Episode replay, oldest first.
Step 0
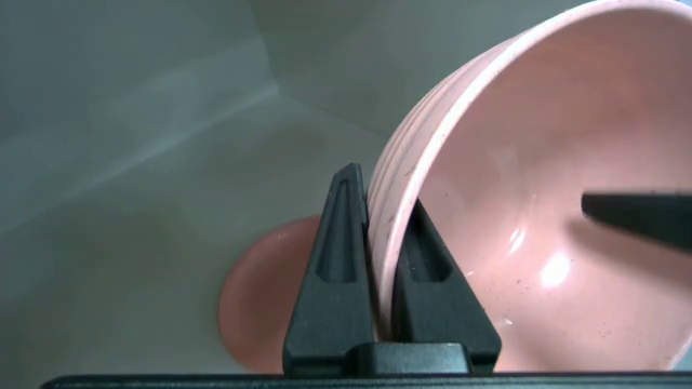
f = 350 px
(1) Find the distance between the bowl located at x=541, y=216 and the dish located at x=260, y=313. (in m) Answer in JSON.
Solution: {"answer_m": 0.244}
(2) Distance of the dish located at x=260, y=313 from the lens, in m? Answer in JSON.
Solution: {"answer_m": 0.317}
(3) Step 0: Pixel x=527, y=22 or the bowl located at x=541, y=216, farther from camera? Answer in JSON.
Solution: {"answer": "pixel x=527, y=22"}
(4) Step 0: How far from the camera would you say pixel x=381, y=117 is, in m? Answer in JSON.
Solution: {"answer_m": 0.476}
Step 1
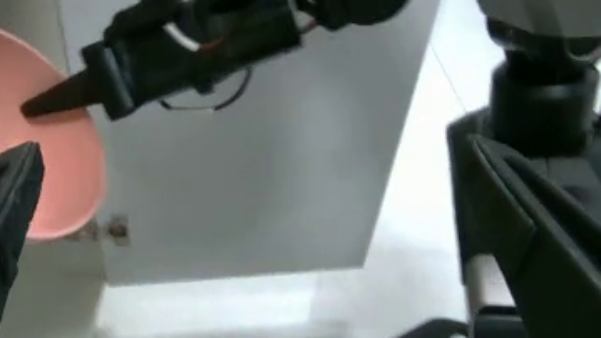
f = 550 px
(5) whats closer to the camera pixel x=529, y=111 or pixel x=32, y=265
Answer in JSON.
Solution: {"answer": "pixel x=529, y=111"}
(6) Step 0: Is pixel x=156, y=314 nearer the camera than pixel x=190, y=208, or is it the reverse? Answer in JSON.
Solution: {"answer": "pixel x=156, y=314"}
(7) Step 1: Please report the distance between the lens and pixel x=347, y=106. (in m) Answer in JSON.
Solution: {"answer_m": 0.671}
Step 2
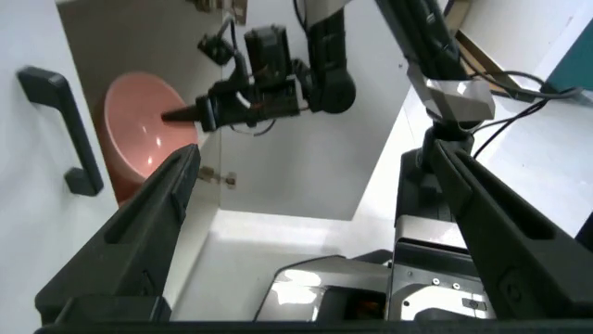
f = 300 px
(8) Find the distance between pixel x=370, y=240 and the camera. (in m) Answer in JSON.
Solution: {"answer_m": 0.986}
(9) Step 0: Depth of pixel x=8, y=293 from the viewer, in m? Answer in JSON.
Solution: {"answer_m": 0.390}
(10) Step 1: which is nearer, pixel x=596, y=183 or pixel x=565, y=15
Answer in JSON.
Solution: {"answer": "pixel x=565, y=15"}
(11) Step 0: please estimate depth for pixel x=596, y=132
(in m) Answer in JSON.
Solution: {"answer_m": 0.156}
